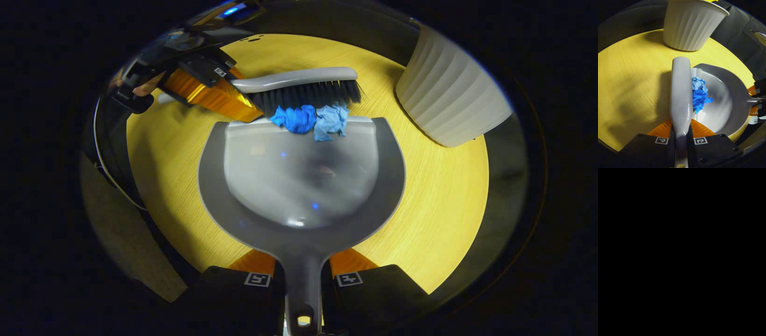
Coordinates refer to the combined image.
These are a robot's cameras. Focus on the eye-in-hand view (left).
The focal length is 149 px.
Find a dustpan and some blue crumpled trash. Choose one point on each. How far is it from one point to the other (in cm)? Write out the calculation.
Dustpan: pixel (299, 196), depth ≈ 16.4 cm
Blue crumpled trash: pixel (310, 120), depth ≈ 16.5 cm
Difference across the image ≈ 10.0 cm
Depth difference = 16.5 − 16.4 = 0.1 cm
Total distance = √(difference across the image² + depth difference²) = √(10.0² + 0.1²) = 10.0 cm
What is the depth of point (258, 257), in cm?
9.6
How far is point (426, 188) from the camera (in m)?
0.177
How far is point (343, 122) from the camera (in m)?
0.169
